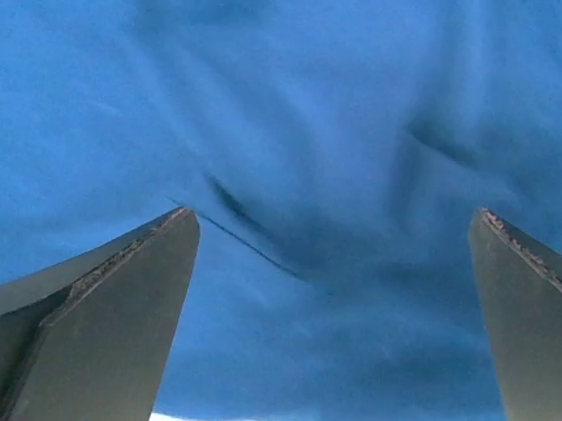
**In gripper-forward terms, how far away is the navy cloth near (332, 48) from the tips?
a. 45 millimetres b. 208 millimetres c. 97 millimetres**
c

